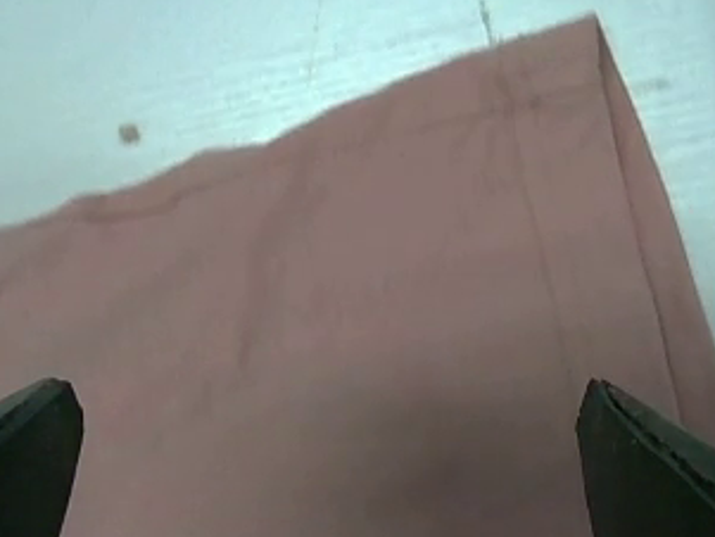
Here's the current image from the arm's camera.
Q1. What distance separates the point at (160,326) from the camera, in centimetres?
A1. 26.6 cm

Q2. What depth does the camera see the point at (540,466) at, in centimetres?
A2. 24.6 cm

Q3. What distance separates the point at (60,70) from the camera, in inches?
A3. 10.7 in

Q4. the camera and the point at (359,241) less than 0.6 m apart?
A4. yes

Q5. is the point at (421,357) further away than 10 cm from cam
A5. yes

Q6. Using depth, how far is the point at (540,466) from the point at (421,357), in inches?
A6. 1.7 in

